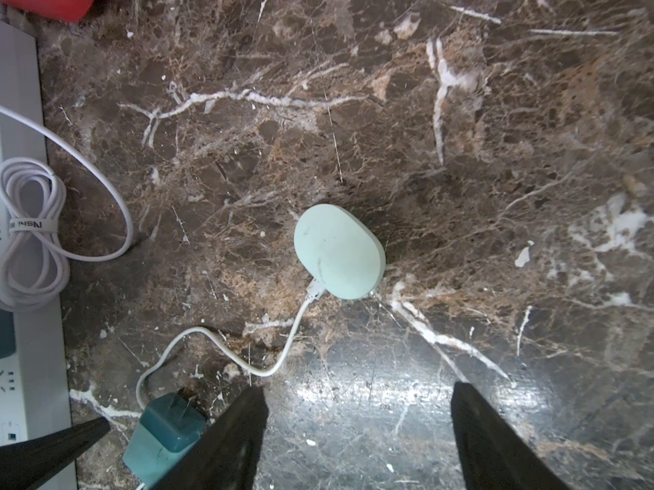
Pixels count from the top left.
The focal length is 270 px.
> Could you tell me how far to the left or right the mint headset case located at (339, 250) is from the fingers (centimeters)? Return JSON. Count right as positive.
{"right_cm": -1.2}
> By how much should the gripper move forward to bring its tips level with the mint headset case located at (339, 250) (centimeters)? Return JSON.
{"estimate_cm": 7.9}
